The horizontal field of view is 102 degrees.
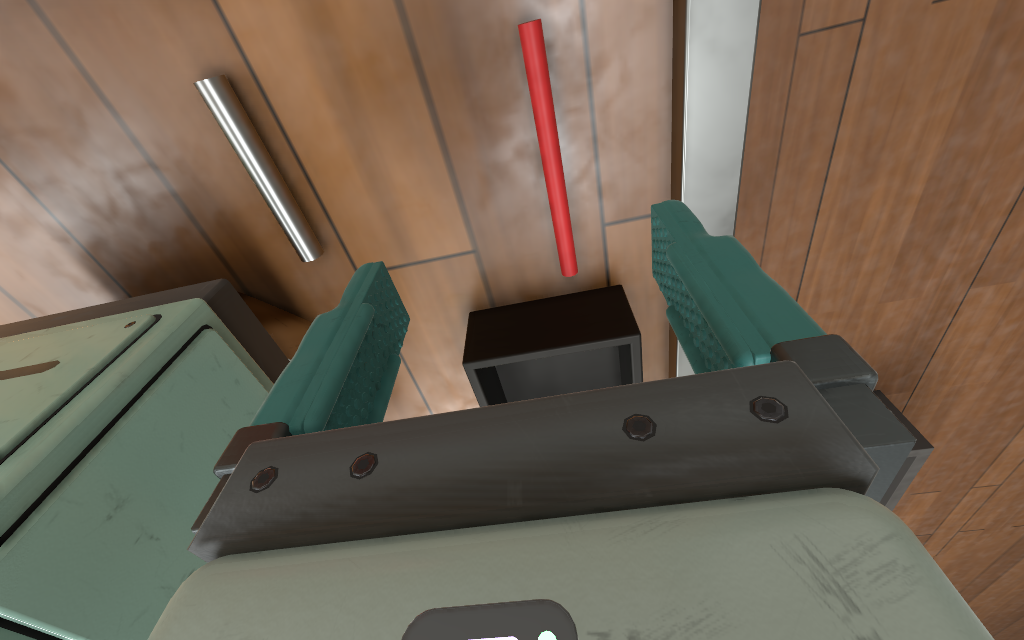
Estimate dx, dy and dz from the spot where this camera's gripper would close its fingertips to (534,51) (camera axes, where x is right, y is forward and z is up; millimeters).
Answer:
(9, 58, 117)

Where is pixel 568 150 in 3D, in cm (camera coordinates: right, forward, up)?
(3.4, 25.2, 10.3)

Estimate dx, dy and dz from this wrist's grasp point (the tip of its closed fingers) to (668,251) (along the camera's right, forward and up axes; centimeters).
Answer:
(4.1, -3.6, 0.0)

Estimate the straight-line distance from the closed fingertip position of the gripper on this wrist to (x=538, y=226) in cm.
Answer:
13.8

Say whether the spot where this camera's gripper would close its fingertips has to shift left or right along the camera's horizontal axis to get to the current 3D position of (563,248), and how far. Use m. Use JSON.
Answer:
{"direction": "right", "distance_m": 0.032}

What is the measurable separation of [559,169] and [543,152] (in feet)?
0.046

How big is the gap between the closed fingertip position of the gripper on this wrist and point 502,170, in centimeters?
13.0

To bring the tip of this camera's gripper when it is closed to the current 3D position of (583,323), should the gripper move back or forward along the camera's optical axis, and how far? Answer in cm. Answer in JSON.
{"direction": "forward", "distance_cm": 13.1}

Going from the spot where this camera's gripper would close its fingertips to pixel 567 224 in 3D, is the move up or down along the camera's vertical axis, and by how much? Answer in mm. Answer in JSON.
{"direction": "up", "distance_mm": 43}

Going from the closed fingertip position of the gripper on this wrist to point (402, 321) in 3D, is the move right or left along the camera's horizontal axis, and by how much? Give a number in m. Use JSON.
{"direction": "left", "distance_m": 0.044}

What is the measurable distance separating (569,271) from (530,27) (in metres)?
0.144

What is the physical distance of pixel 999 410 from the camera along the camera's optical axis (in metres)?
1.651

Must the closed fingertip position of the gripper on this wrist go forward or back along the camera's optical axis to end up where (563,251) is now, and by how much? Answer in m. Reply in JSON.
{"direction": "forward", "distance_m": 0.129}

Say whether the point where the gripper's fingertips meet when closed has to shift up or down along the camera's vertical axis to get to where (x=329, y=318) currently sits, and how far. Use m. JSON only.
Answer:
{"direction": "down", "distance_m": 0.019}

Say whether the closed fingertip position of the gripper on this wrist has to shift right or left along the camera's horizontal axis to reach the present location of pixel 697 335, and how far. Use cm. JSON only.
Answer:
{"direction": "right", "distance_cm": 4.7}

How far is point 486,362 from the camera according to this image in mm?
278

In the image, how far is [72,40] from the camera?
218 mm

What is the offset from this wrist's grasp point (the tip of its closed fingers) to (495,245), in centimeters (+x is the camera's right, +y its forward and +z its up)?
(-1.4, 13.9, 3.3)

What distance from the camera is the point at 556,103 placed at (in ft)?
0.775
